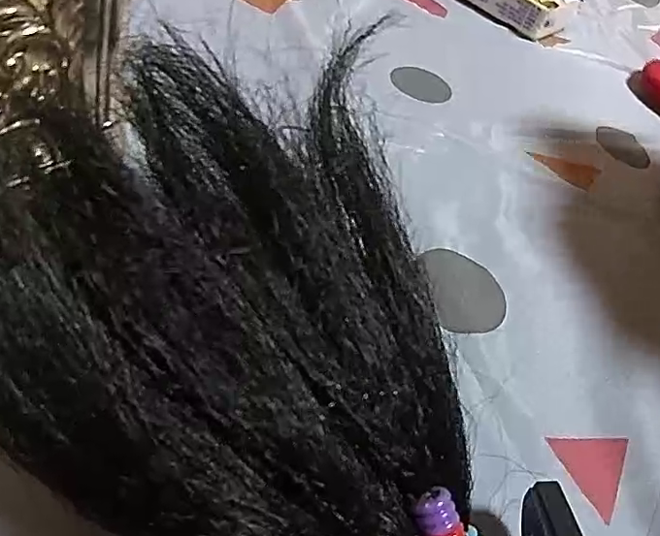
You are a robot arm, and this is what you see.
- What distance is the spot at 364,99 from the camera at? Answer in a sentence.
- Measured from the camera, the spot at 364,99 is 23.2 cm away.
- Identify the one closer to the camera: the spot at 186,388 or the spot at 590,40. Answer in a sentence.
- When the spot at 186,388 and the spot at 590,40 are compared by distance to the camera, the closer is the spot at 186,388.
- Any idea how far the spot at 497,457 is from the spot at 364,99? Answer in a sentence.
- Taking depth into account, the spot at 497,457 and the spot at 364,99 are 15.0 cm apart.
- How far does the spot at 497,457 lie from the point of view of this shot? Answer in a sentence.
- The distance between the lens and the spot at 497,457 is 13.9 cm.
